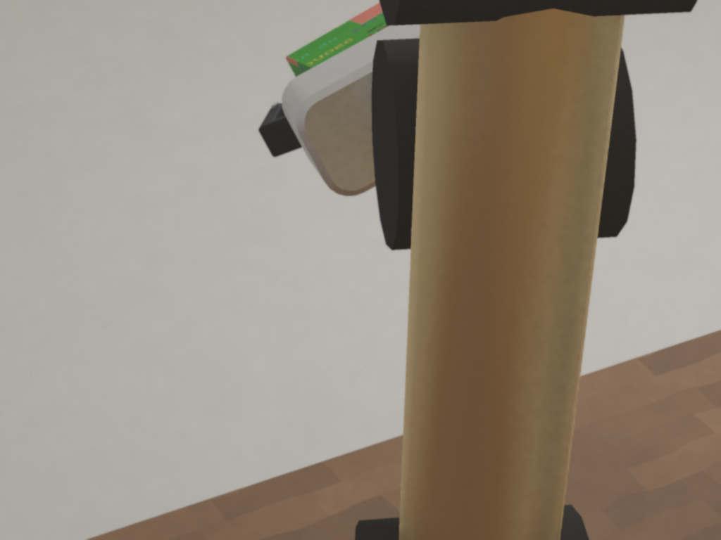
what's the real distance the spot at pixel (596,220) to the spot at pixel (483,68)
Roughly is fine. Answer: Around 0.1 m, point to point.
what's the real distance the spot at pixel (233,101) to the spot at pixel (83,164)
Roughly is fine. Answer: Around 0.3 m, point to point.
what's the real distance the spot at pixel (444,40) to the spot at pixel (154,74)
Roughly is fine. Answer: Around 2.3 m, point to point.
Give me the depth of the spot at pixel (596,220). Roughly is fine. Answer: 0.6 m from the camera.
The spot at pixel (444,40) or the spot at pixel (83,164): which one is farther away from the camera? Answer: Looks like the spot at pixel (83,164).
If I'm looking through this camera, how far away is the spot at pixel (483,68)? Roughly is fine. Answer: Somewhere near 0.6 m.
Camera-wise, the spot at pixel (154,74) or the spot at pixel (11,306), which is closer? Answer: The spot at pixel (11,306).
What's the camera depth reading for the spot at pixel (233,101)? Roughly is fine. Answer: Roughly 2.8 m.
